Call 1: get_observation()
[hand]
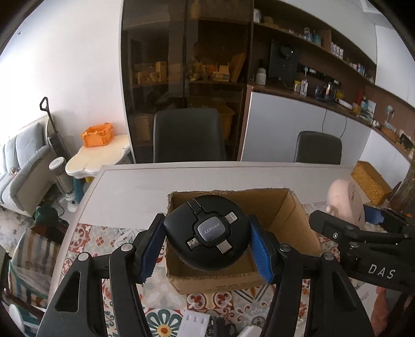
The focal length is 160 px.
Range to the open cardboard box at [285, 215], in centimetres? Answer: 29.7cm.
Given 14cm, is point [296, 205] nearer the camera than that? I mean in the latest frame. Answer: No.
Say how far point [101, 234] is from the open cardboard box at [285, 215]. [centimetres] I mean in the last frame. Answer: 45.4cm.
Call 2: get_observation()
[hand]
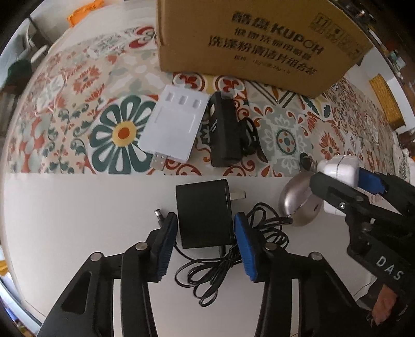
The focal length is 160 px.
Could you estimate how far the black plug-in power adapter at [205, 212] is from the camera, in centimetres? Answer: 11.6cm.
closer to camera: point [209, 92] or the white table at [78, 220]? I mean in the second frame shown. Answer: The white table at [78, 220].
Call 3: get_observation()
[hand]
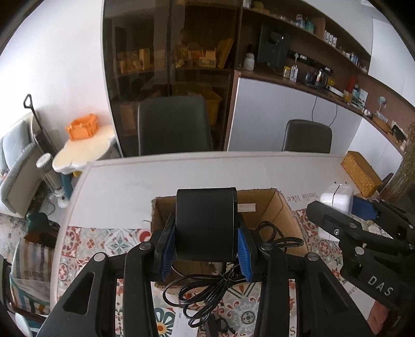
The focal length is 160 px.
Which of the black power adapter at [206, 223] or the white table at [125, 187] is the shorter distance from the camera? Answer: The black power adapter.
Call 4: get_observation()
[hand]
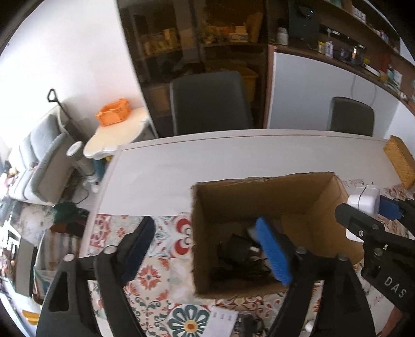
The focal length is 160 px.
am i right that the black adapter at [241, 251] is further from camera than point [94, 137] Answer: No.
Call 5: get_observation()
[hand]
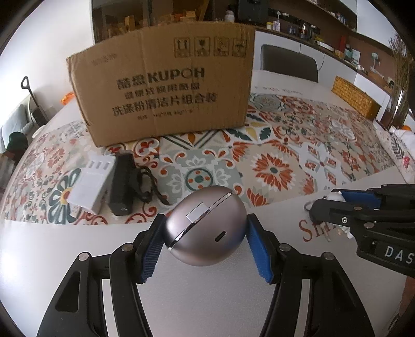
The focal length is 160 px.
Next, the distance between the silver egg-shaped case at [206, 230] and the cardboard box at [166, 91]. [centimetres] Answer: 15.8cm.
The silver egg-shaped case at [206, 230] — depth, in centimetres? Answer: 9.6cm.
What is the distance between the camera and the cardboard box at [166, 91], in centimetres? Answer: 16.5cm.
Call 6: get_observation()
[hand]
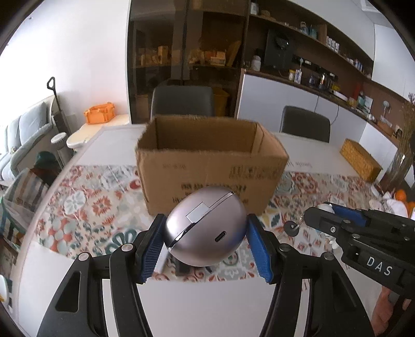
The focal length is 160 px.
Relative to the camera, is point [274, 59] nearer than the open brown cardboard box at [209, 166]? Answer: No.
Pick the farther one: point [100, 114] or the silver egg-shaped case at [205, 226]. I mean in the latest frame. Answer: Point [100, 114].
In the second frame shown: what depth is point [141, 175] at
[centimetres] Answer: 14.2cm.
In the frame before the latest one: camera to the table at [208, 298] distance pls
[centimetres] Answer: 9.8cm.
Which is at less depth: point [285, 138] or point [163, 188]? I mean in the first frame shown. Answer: Point [163, 188].
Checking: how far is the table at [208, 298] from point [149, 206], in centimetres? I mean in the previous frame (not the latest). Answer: 10.2cm.
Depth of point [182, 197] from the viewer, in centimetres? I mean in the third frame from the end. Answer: 38.4cm.
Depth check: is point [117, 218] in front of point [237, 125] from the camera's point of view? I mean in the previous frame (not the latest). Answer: Yes.
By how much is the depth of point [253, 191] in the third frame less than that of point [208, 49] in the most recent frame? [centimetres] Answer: 65.7cm.
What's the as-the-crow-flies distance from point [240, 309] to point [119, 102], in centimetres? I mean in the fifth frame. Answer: 24.7cm.
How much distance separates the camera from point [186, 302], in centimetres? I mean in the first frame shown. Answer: 24.1cm.
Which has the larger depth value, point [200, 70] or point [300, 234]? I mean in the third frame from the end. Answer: Point [200, 70].
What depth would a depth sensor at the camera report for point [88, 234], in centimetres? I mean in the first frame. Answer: 33.4cm.
